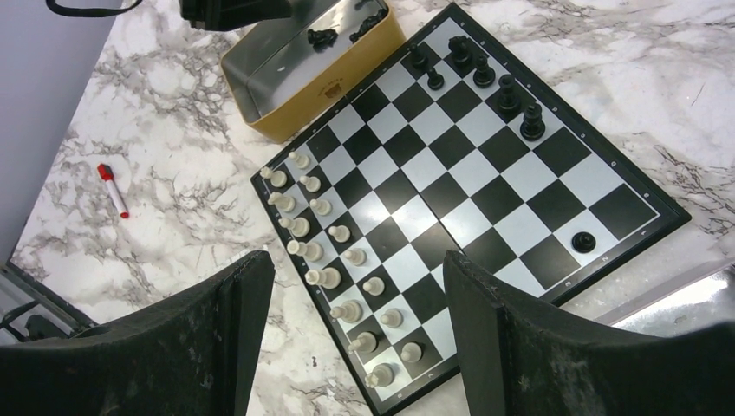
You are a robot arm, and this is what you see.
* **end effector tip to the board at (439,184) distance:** 202 millimetres
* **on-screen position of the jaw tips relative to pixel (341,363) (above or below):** above
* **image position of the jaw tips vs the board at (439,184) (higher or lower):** lower
